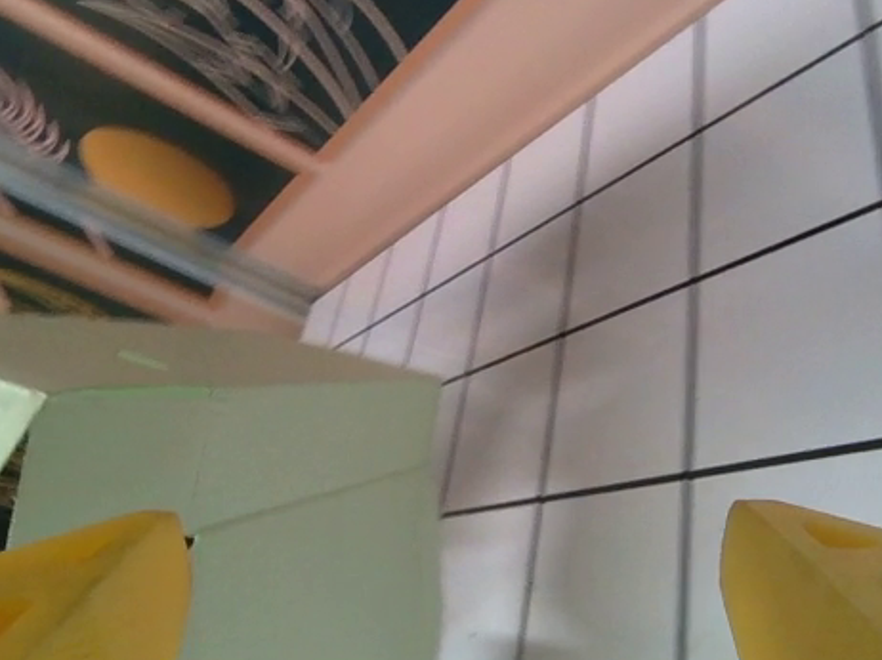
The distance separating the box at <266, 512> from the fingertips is 14.3 centimeters.
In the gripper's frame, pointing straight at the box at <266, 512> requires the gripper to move down.
